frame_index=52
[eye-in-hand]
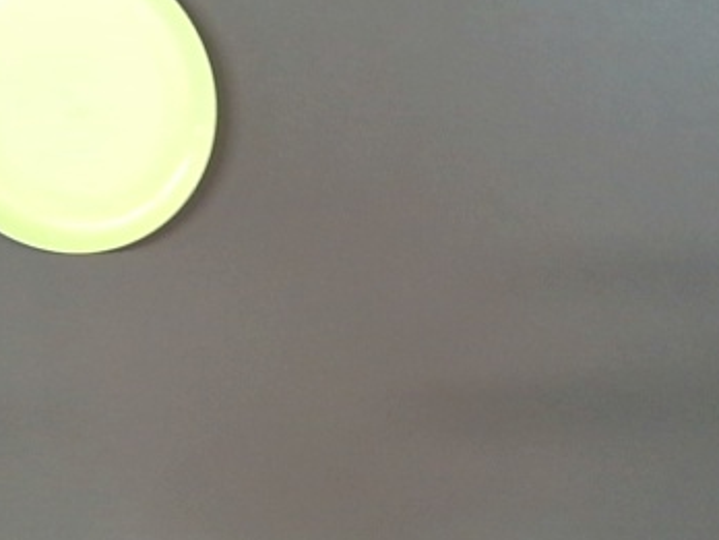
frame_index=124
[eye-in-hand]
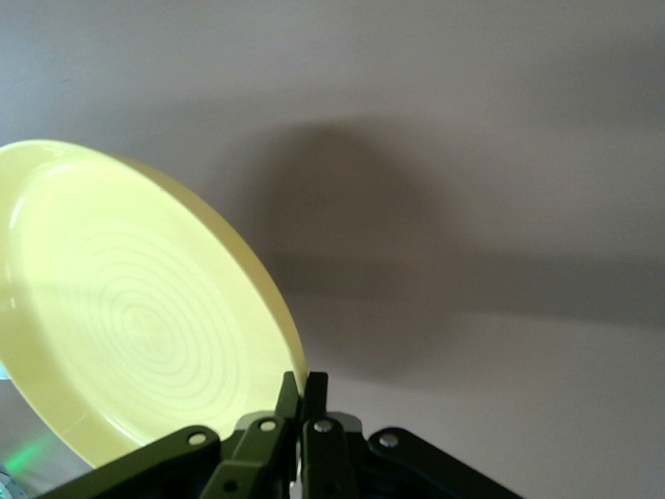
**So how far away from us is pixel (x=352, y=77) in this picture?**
around 20.9 cm

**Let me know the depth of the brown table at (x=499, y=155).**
around 19.8 cm

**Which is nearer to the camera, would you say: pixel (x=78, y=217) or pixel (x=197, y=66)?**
pixel (x=78, y=217)

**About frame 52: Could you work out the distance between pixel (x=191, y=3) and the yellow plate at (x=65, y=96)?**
around 9.8 cm

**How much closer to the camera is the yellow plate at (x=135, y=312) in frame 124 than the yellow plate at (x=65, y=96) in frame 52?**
31.1 cm

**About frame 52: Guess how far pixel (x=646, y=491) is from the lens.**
around 60.9 cm

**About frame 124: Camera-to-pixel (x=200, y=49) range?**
around 23.5 cm

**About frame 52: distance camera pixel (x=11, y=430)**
around 55.5 cm

